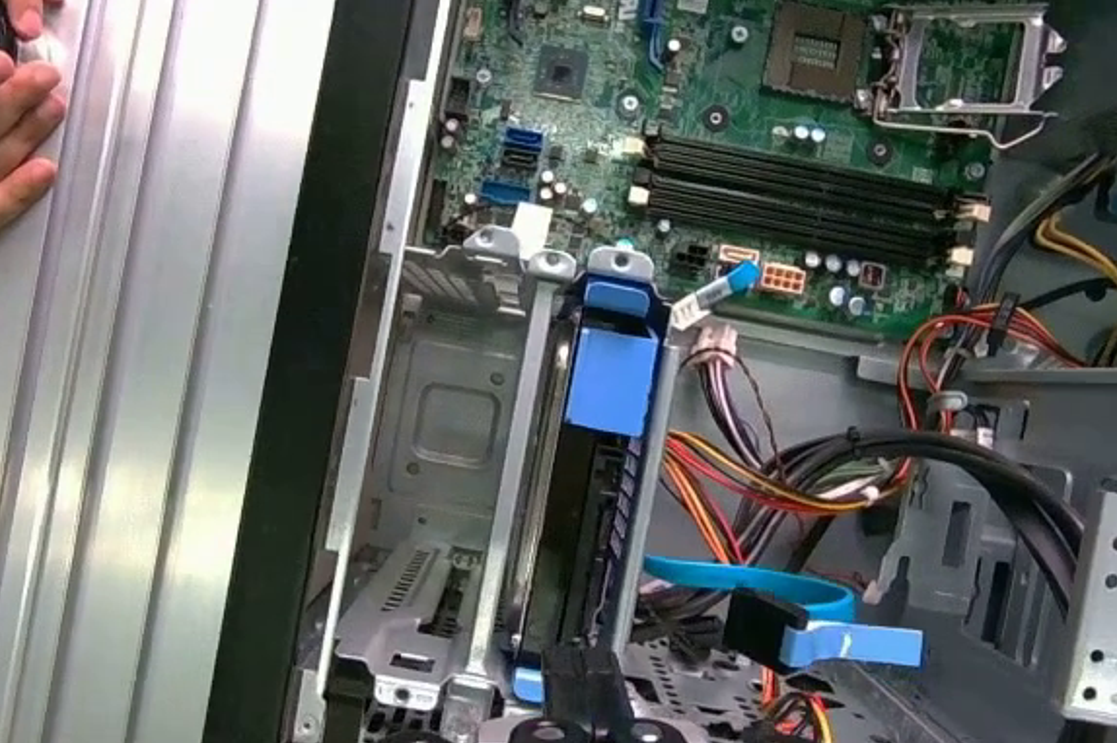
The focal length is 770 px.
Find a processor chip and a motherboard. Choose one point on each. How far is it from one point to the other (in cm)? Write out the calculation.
Processor chip: pixel (818, 43), depth ~ 33.9 cm
Motherboard: pixel (684, 76), depth ~ 34.0 cm
Offset across the image ~ 6.2 cm
Depth offset = 34.0 - 33.9 = 0.1 cm
Distance = sqrt(offset across the image**2 + depth offset**2) = sqrt(6.2**2 + 0.1**2) = 6.2 cm
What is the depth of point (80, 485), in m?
0.36
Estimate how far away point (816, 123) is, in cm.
34.0
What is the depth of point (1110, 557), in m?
0.20
